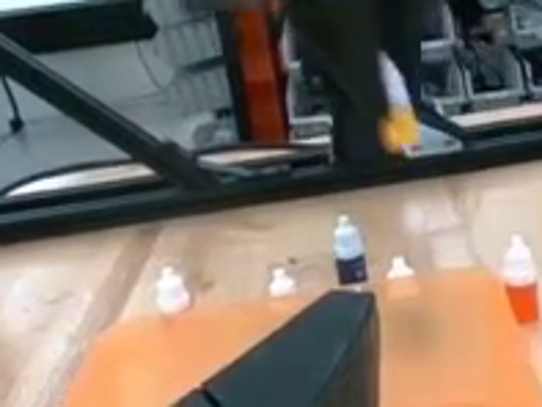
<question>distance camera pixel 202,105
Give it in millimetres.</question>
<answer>approx. 3136 mm</answer>
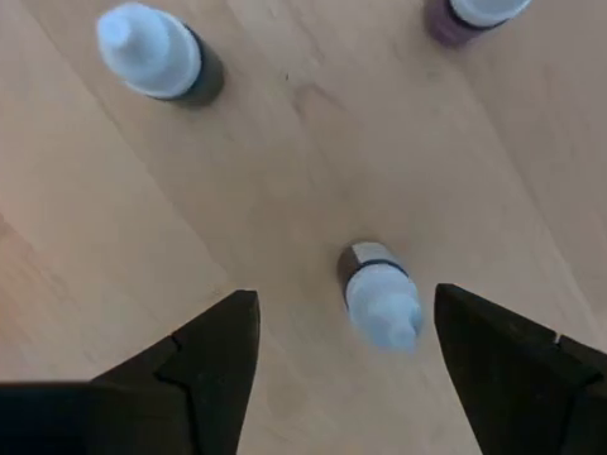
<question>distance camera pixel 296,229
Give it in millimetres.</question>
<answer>approx. 125 mm</answer>
